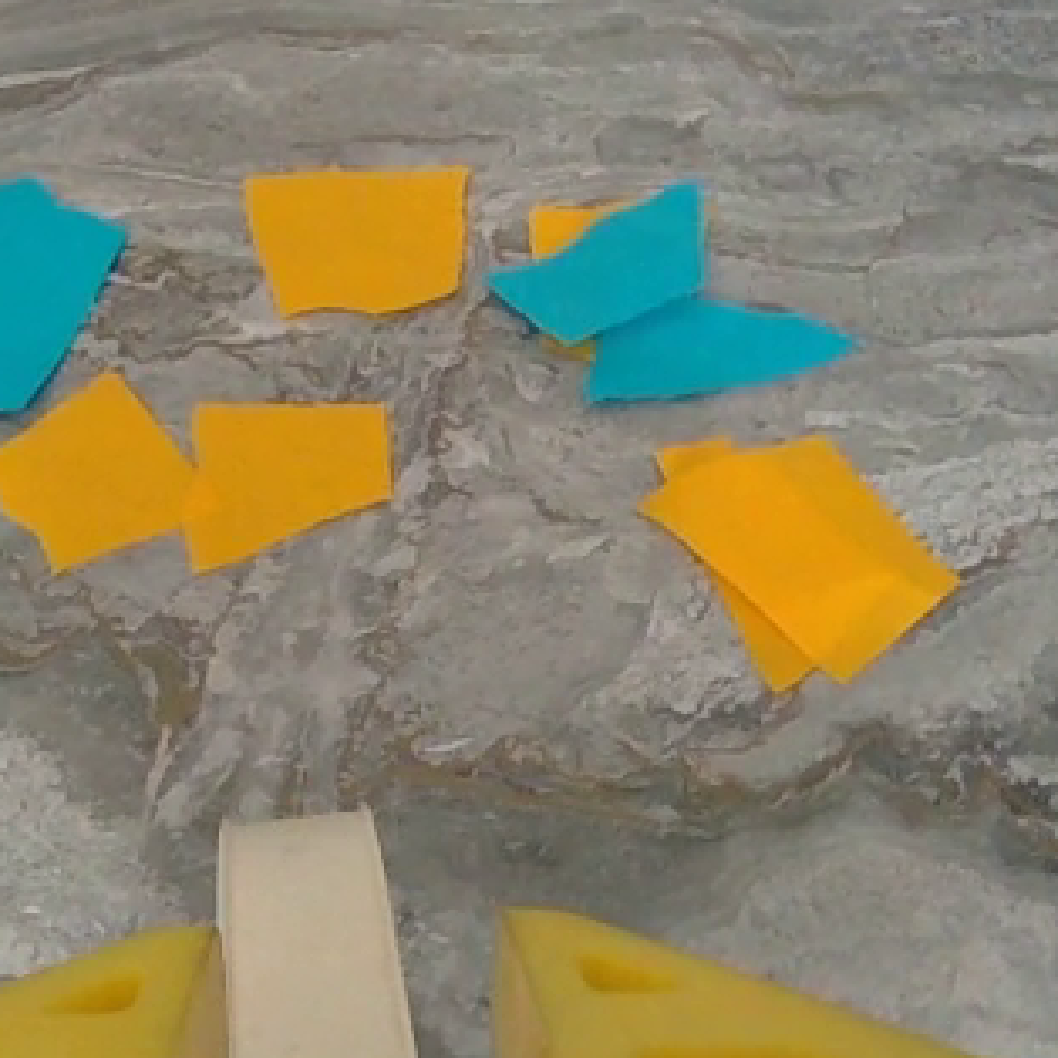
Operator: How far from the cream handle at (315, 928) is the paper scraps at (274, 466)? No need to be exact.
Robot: 0.23 m
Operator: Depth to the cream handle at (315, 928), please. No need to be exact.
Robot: 0.11 m
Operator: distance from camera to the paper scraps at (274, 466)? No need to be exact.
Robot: 0.34 m
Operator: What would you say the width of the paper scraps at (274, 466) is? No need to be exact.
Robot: 0.05 m
